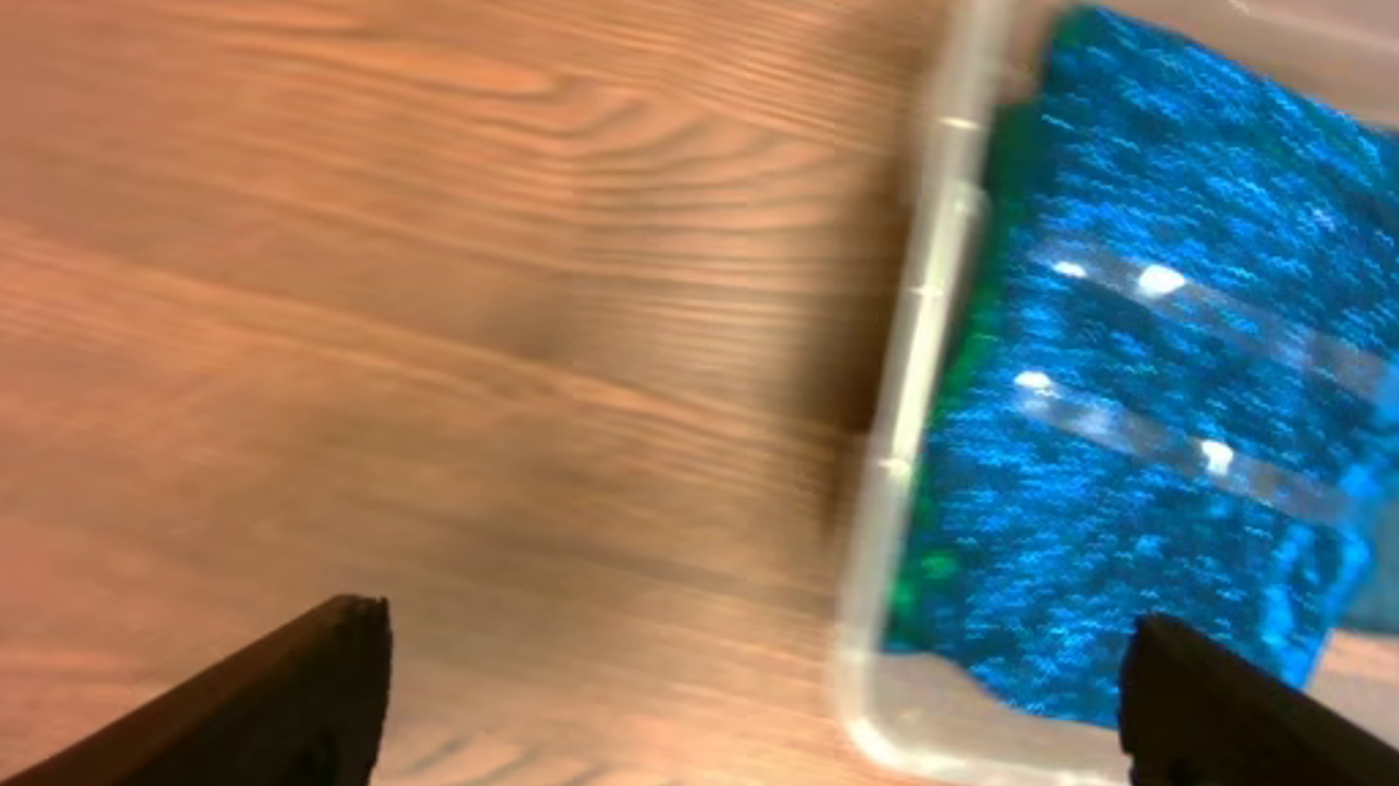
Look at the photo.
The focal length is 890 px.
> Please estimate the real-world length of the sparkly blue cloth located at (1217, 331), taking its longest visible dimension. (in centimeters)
It's about 22 centimeters long.
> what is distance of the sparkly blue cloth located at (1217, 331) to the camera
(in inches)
Roughly 11 inches.
